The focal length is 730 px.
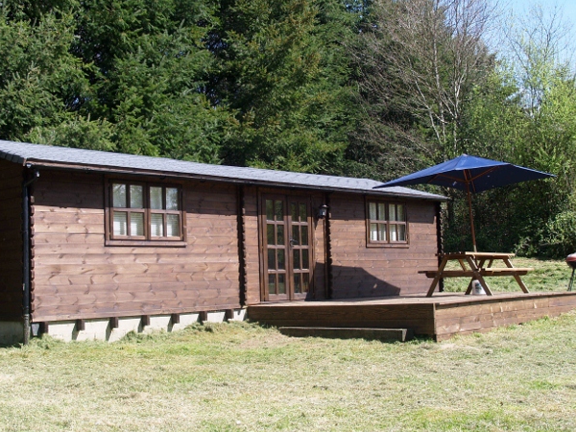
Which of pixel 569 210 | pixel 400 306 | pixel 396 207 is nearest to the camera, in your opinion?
pixel 400 306

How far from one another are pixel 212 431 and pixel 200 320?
6.21 m

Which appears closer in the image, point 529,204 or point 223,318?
point 223,318

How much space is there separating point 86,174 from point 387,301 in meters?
4.62

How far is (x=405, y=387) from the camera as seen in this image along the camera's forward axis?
6.52 m

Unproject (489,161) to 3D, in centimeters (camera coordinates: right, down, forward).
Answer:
(314, -85, 1159)

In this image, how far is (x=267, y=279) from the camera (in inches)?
487

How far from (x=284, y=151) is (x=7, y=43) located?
1198cm

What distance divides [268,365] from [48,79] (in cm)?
1075

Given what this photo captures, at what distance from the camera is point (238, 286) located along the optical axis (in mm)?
11848

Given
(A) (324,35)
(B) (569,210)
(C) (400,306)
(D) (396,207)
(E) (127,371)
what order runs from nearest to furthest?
1. (E) (127,371)
2. (C) (400,306)
3. (D) (396,207)
4. (B) (569,210)
5. (A) (324,35)

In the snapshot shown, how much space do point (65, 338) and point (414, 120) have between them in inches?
824

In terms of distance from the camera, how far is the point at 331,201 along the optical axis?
13.6m

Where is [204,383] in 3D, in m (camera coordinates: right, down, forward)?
(-0.79, 1.60, 6.96)

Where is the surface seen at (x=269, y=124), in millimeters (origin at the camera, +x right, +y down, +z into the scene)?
(-637, -3100, 24755)

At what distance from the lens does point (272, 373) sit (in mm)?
7435

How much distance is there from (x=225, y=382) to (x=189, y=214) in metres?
4.66

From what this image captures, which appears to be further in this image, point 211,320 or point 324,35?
point 324,35

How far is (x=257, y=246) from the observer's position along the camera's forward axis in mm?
12217

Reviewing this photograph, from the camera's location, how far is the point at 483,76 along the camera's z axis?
25325 mm

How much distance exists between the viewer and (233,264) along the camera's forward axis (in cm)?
1184

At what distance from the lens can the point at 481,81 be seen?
2521cm
